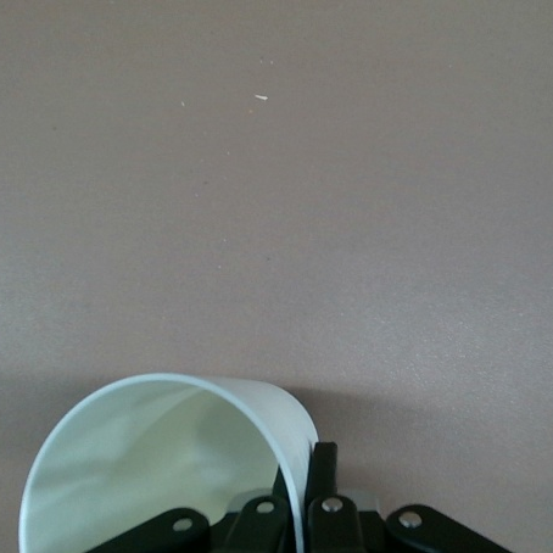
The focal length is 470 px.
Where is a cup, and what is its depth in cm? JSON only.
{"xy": [157, 443], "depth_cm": 17.7}
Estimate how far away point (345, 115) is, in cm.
22.9
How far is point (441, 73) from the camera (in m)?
0.232
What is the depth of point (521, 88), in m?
0.230
